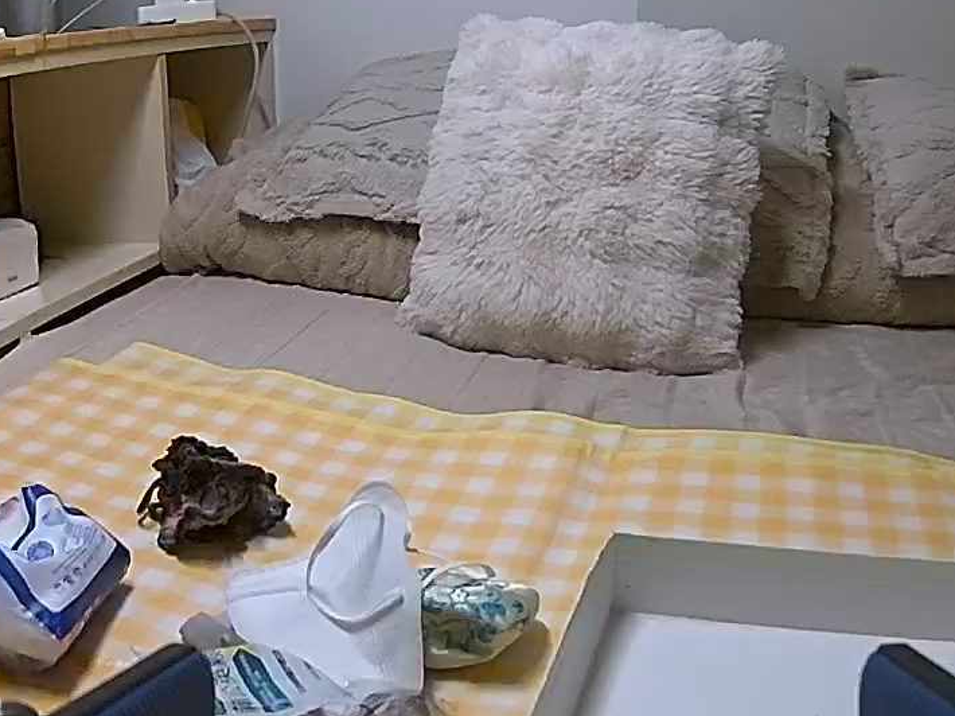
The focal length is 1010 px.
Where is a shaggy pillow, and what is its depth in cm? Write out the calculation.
Position in the image: (593, 171)
Endpoints: (430, 165), (751, 213)
Size in pixels = √((751 − 430)² + (213 − 165)²) = 325 px
Actual size ≈ 33.9 cm
Depth = focal length × actual size ÷ size in pixels = 1010 × 33.9 ÷ 325 = 105.4 cm
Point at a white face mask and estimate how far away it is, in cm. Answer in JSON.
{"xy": [339, 609], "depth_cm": 52.8}
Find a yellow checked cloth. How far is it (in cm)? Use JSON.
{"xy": [526, 493], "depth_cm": 72.2}
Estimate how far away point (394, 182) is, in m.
1.114
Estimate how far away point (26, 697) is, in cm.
45.1
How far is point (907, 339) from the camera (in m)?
1.048
